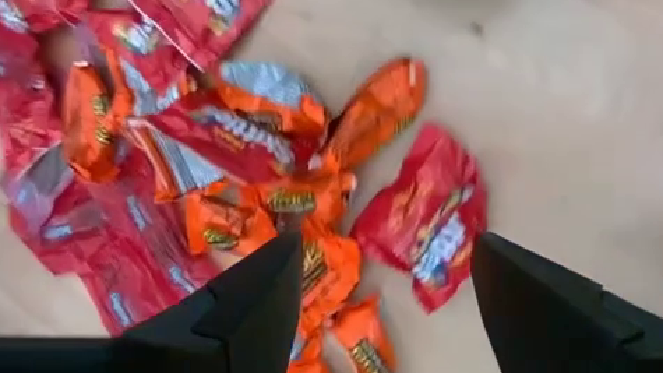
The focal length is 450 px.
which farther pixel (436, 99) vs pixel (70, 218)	pixel (70, 218)
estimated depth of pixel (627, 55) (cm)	20.2
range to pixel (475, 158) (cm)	23.2
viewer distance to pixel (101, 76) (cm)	30.0
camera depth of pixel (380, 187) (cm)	25.4
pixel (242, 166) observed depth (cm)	22.7
